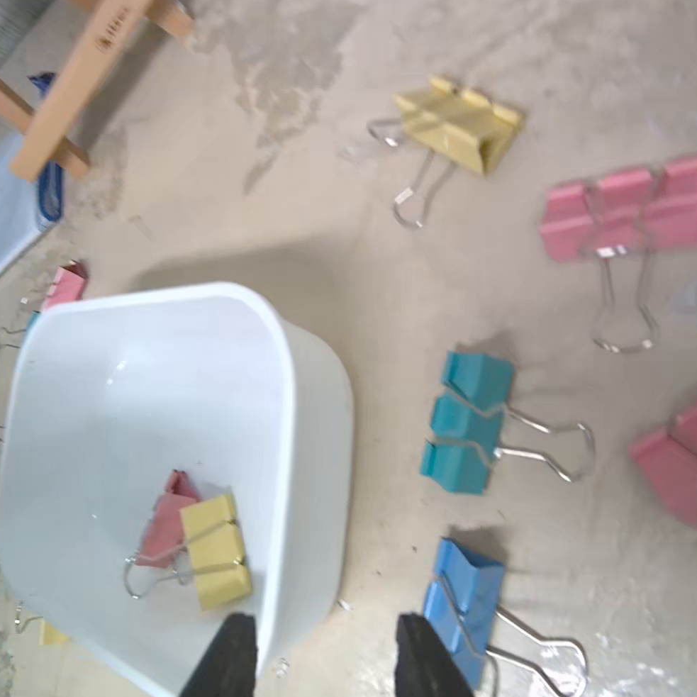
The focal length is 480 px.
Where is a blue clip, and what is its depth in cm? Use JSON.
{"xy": [467, 577], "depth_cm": 17.9}
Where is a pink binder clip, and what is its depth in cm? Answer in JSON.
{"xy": [642, 210], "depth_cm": 16.0}
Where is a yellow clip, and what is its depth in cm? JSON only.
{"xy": [457, 122], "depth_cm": 20.2}
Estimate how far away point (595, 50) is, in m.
0.192
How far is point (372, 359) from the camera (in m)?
0.235
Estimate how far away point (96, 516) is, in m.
0.343
